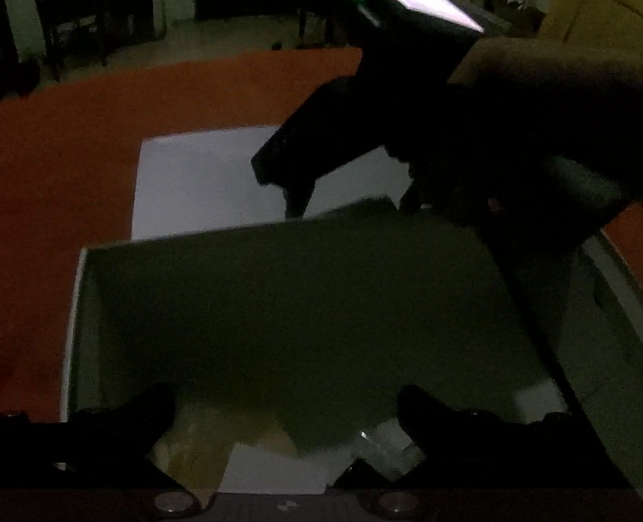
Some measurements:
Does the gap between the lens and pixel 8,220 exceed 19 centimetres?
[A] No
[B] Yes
[B] Yes
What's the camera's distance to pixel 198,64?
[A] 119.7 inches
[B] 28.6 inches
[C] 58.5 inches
[B] 28.6 inches
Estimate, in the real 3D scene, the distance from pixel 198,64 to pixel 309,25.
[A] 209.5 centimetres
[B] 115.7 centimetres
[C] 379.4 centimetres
[A] 209.5 centimetres
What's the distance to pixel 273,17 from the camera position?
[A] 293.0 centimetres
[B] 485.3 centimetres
[A] 293.0 centimetres
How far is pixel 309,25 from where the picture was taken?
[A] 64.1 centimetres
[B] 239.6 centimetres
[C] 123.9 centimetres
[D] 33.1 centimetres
[B] 239.6 centimetres
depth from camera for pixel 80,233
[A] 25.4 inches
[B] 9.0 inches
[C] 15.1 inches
[C] 15.1 inches
